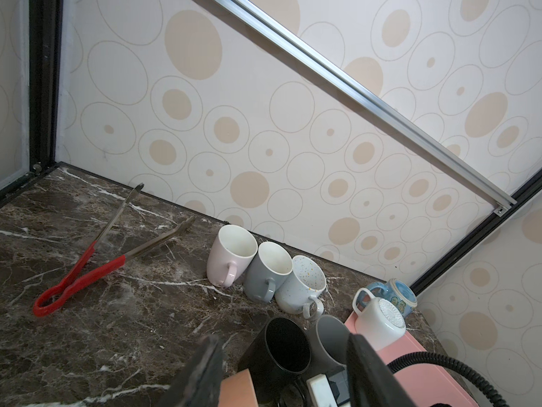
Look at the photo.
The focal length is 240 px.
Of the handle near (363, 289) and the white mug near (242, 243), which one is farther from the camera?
The handle, by depth.

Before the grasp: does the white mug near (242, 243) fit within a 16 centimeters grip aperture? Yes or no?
Yes.

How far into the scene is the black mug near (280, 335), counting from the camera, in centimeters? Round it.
40 centimeters from the camera.

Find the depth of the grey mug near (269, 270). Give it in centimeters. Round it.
Around 44 centimeters.

